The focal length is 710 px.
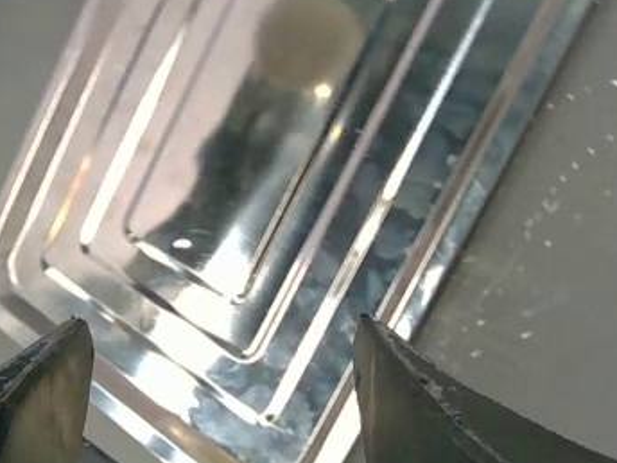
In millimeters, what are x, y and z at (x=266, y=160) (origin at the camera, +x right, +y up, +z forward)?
(-22, 37, 364)

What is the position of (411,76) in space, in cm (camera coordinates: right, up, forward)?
(4.8, 7.4, 34.1)

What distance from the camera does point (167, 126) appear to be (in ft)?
1.279

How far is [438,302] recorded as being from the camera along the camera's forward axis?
12.74 inches

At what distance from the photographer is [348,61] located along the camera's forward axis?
354 mm

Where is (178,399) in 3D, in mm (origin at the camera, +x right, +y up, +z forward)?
(-69, -89, 366)

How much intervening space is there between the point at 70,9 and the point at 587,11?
0.967 feet

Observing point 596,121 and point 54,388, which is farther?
point 596,121

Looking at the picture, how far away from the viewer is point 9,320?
1.341 ft

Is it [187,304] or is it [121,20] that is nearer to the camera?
[187,304]

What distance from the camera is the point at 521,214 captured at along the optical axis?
1.036 feet

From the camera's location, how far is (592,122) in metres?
0.309

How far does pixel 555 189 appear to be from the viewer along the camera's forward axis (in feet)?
1.023

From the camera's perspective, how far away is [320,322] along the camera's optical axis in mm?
342

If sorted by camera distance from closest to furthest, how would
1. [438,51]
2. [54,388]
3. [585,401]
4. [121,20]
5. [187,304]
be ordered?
[54,388], [585,401], [438,51], [187,304], [121,20]

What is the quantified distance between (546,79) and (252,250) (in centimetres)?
15.9

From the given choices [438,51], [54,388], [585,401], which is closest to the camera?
[54,388]

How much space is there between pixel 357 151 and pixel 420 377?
0.243m

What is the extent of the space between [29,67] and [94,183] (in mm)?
99

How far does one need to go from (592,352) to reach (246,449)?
166 millimetres

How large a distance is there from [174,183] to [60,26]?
0.462ft

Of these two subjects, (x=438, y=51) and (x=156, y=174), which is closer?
(x=438, y=51)

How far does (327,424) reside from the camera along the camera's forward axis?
33.2cm
